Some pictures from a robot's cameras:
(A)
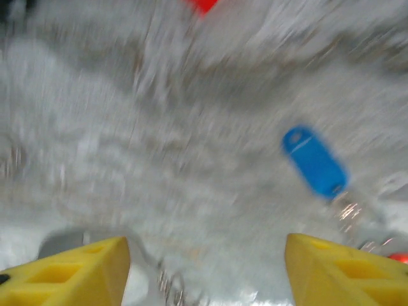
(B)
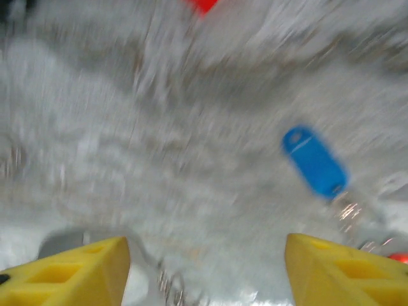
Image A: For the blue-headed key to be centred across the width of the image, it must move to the left.
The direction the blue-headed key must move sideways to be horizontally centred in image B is left.
